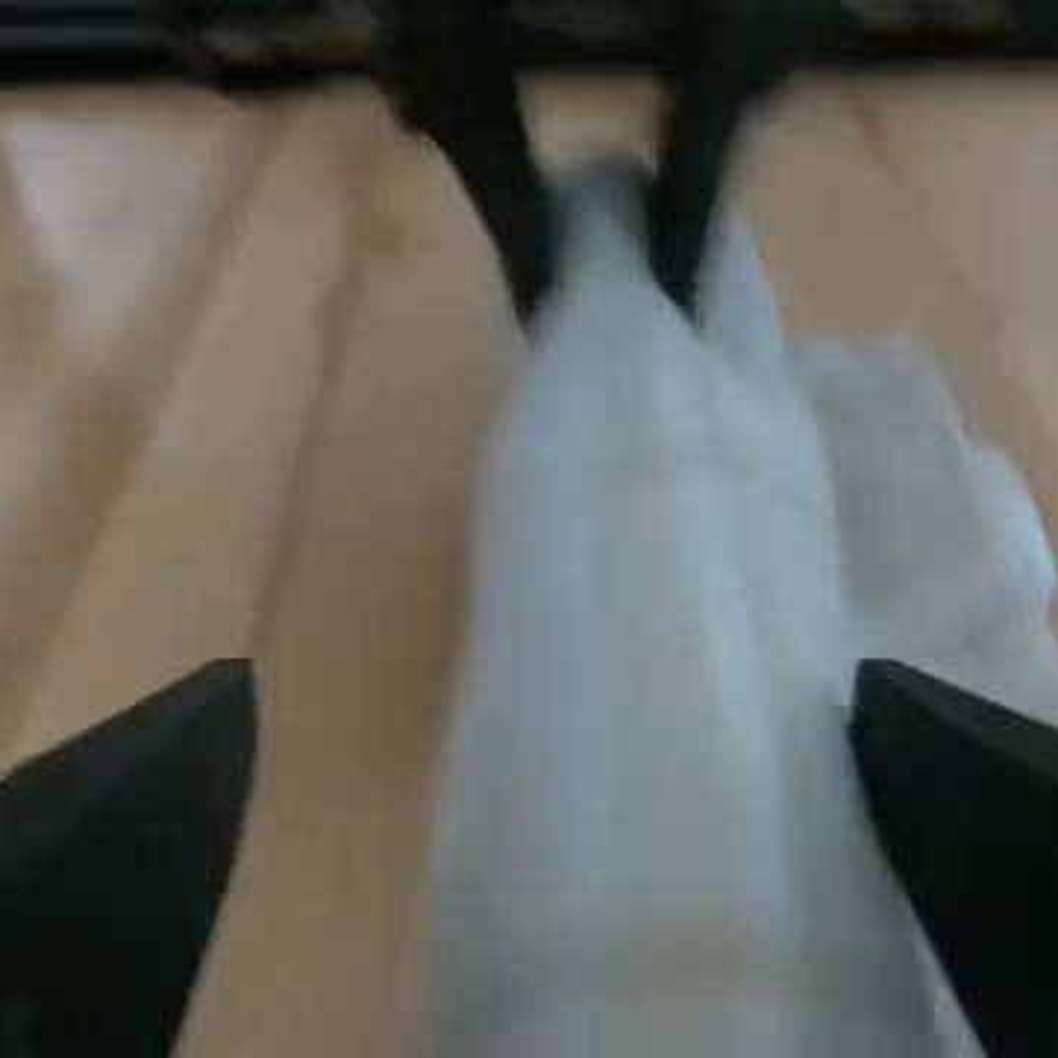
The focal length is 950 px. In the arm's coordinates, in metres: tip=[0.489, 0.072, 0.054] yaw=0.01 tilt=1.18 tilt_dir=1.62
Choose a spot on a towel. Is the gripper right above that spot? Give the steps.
Towel: pixel (671, 592)
Going straight down, the gripper lands at: (562, 724)
Offset right in the image ≈ 0.015 m
Offset up in the image ≈ 0.017 m
Image right, in the arm's axes = (cos(yaw), sin(yaw)) = (cos(0.01), sin(0.01)) = (1.000, 0.010)
Image up, in the arm's axes = (-sin(yaw), cos(yaw)) = (-0.010, 1.000)
Move = offset right * image right + offset up * image up = 0.015 * (1.000, 0.010) + 0.017 * (-0.010, 1.000) = (0.015, 0.017) m
New position = tip + move = (0.489, 0.072) + (0.015, 0.017) = (0.504, 0.089) m
Distance to move = sqrt(0.015^2 + 0.017^2) = 0.023 m
Lined up (within 0.02 m)? 0.023 >= 0.02, so no
